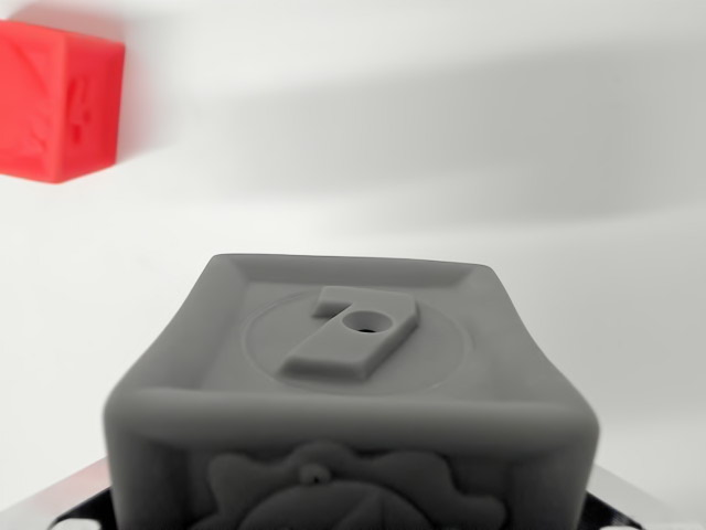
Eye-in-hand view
the spot at pixel (13,150) or the spot at pixel (437,31) nearer to camera
The spot at pixel (13,150).
Could you estimate how far the spot at pixel (25,116) is from the camera, in cm? Round it.
20 centimetres.
I'm trying to figure out if the spot at pixel (662,497) or the spot at pixel (160,188) is closer to the camera. Which?
The spot at pixel (160,188).
